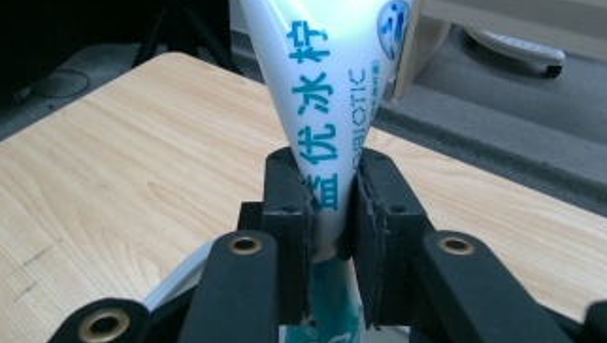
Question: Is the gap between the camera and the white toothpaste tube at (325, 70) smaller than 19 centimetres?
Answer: Yes

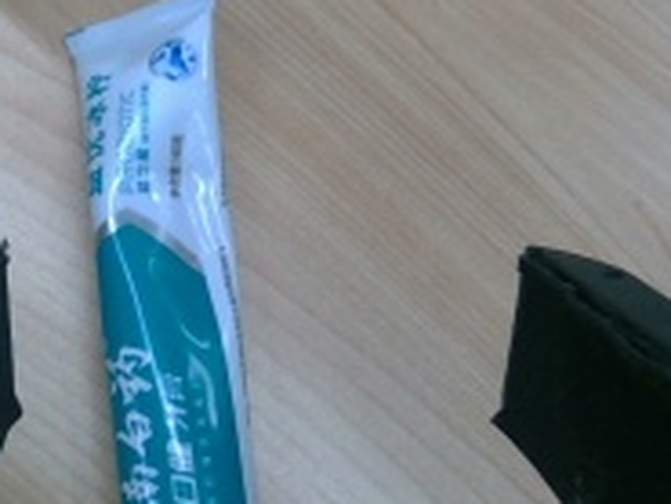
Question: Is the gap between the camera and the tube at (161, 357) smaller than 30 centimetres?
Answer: Yes

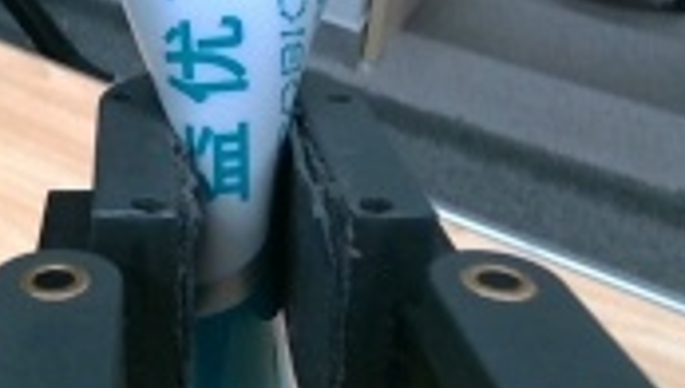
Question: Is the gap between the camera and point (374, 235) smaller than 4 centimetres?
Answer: No

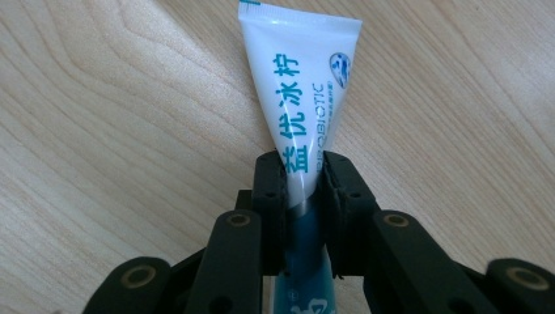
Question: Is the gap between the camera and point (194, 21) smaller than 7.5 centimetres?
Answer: No

